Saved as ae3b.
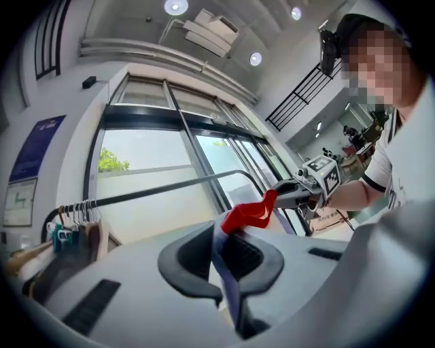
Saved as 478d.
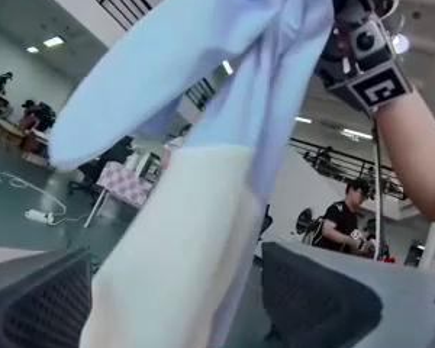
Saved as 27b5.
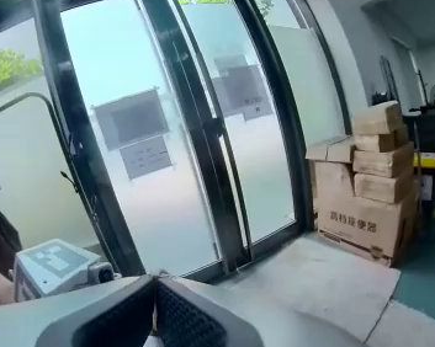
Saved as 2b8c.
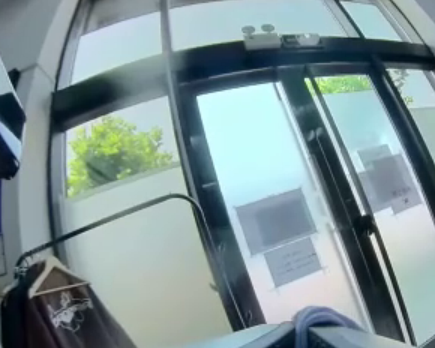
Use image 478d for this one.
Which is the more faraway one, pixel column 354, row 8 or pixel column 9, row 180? The more distant is pixel column 9, row 180.
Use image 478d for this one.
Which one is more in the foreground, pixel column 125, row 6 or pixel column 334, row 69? Pixel column 334, row 69 is the nearer one.
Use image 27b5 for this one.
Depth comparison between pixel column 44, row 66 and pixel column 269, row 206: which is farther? It would be pixel column 269, row 206.
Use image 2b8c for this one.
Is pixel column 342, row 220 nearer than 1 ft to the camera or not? No.
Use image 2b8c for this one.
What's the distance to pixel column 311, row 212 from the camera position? It's roughly 3.4 ft from the lens.
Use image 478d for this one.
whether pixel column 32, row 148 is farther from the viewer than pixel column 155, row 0 No.
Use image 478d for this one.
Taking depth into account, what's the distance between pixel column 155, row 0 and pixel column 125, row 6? roughly 2.5 ft
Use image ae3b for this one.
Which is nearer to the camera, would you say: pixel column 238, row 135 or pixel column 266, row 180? That would be pixel column 266, row 180.
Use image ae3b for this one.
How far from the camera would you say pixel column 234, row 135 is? Close to 5.9 ft.
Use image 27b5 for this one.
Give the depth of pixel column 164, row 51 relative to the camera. It's 3.6 ft away.
